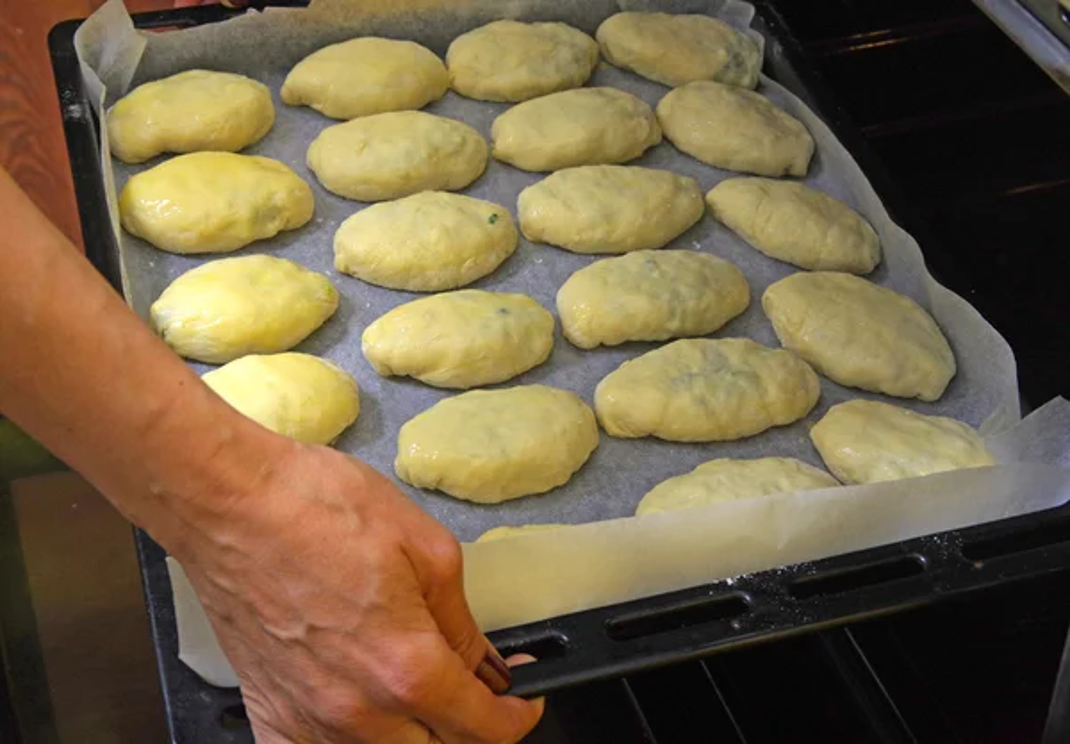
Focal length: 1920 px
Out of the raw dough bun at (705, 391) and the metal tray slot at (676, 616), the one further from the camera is the raw dough bun.
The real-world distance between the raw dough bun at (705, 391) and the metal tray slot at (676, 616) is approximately 17.4 centimeters.
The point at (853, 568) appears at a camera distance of 77.8 centimeters.
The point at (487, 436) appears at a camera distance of 89.4 centimeters.
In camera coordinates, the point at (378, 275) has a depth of 98.0 centimeters.
